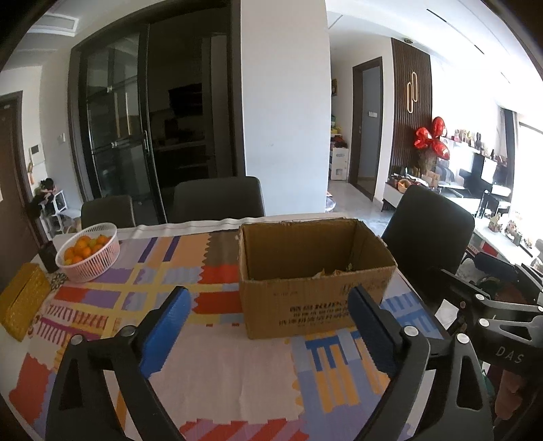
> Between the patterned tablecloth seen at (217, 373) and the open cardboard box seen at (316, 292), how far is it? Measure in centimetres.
20.6 cm
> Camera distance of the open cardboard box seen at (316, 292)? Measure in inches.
10.5 in
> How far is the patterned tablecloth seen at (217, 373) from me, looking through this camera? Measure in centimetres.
26.9 cm
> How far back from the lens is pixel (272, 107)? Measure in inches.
46.5 in
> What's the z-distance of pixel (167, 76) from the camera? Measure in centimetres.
242.4 cm
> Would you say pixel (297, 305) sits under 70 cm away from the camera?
yes
